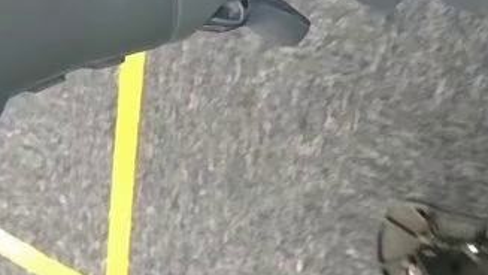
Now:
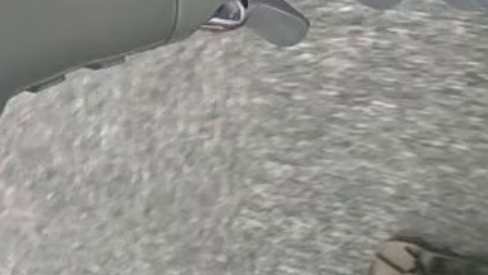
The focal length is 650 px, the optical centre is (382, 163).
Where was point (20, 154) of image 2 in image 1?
[87, 122]
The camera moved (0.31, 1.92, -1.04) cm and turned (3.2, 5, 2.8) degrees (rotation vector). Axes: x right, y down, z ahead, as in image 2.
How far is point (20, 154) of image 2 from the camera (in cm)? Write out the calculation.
Same point in image 1: (87, 122)
Lens distortion: small
Corrected for the turn = (87, 122) rotated by (-3.2, -5, -2.8) degrees = (15, 174)
Parallax in y = 174 - 154 = 20 px
Pixels from centre = 174 - 163 = 11 px
Depth = (focal length * move down - pixels from centre * move ahead) / parallax = (650 * 1.92 - 11 * (-1.04)) / 20 = (1248 - (-11.44)) / 20 = 1259.44 / 20 = 63.0 cm
